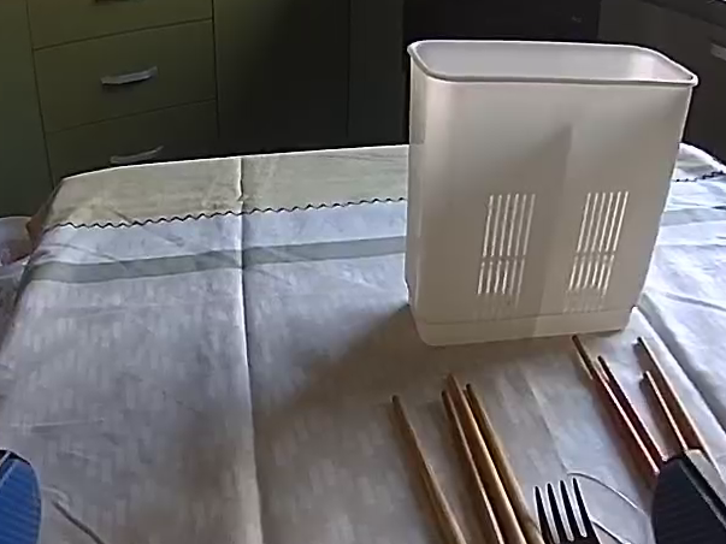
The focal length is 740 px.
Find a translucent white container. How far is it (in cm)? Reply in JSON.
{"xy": [539, 147], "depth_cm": 34.4}
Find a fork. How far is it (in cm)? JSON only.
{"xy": [566, 521], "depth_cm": 29.9}
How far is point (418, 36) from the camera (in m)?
1.704
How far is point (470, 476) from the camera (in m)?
0.325
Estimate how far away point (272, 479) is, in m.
0.325
